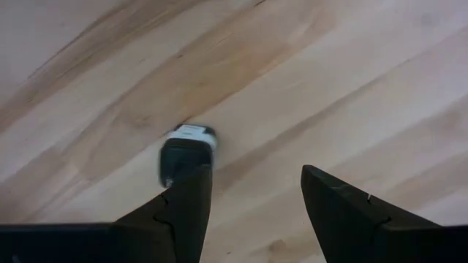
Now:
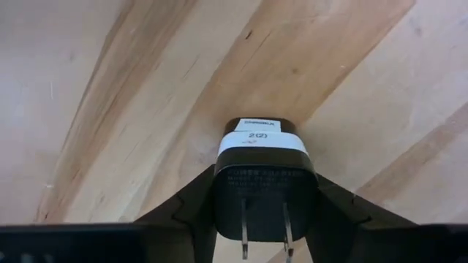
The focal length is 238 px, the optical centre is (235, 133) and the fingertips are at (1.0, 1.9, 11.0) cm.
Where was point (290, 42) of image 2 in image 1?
[203, 68]
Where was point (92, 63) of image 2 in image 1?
[75, 33]
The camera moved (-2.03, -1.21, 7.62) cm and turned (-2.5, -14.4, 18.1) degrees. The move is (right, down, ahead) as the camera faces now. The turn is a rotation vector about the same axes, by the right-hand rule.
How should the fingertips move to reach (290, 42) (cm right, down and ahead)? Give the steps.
In image 1: (203, 68)
Lens distortion: small
Without the rotation = (203, 68) rotated by (2.5, 14.4, -18.1) degrees = (242, 62)
Disparity in x = 242 - 290 = -48 px
Pixels from centre = 242 - 235 = 7 px
Depth = (focal length * move right - pixels from centre * move ahead) / disparity = (238 * (-2.03) - 7 * 7.62) / (-48) = (-483.14 - 53.34) / (-48) = -536.48 / (-48) = 11.2 cm
Right of the camera = (x - centre x) * depth / focal length = (290 - 235) * 11.2 / 238 = 2.6 cm
Down from the camera = (y - centre y) * depth / focal length = (42 - 133) * 11.2 / 238 = -4.3 cm
Offset = (right, down, depth) - fingertips = (2.6, -4.3, 11.2) - (1.0, 1.9, 11.0) = (1.6, -6.2, 0.2) cm
Between the fingers? no
